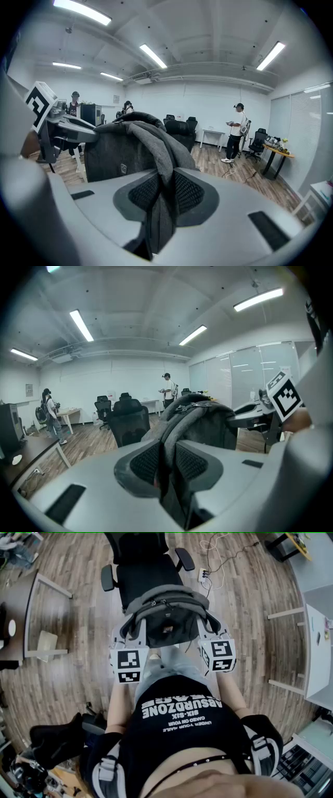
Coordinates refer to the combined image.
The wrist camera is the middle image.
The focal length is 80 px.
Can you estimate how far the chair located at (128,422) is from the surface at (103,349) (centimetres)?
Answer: 344cm.
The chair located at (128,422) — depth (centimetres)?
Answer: 87cm.
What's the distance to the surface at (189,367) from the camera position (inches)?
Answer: 161in.
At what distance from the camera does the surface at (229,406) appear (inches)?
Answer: 95in.
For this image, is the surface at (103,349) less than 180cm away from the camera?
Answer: No.
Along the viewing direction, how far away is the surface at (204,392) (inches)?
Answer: 112in.
